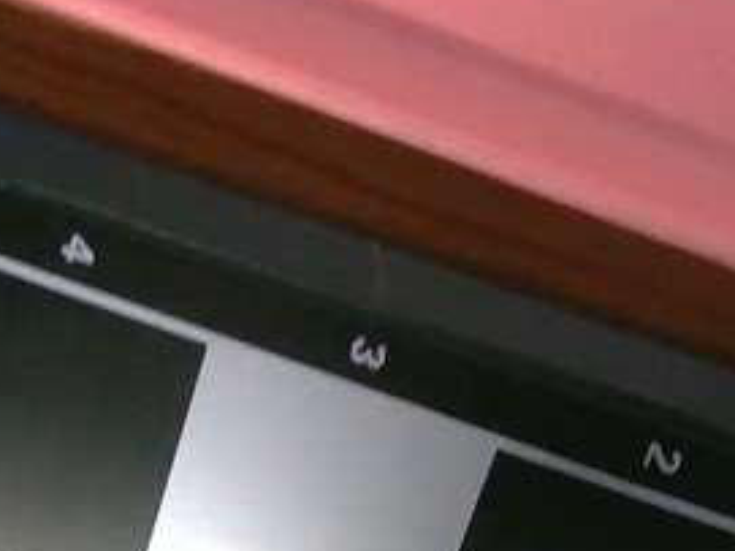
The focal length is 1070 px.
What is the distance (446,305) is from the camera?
0.352 feet

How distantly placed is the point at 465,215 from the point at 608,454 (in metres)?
0.032

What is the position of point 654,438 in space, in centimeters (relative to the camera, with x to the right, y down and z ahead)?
(2.9, 1.6, 10.5)

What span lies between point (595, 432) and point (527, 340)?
1.2cm

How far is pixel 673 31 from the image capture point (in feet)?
0.372

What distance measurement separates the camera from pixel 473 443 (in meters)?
0.108

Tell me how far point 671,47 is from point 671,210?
21mm

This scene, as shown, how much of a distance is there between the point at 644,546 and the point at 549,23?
56mm

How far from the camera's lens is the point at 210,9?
0.369 feet

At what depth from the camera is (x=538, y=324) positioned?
106mm

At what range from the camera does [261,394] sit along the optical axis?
0.111 m

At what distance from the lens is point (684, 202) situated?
10.5 cm

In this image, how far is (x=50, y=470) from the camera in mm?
115

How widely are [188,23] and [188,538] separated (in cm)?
5.3

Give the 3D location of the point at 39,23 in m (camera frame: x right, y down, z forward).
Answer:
(-0.037, -0.028, 0.126)

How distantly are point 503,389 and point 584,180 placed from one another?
2.2 centimetres

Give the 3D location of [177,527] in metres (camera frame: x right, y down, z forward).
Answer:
(-0.020, 0.027, 0.114)

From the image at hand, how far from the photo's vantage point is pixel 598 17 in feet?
0.376
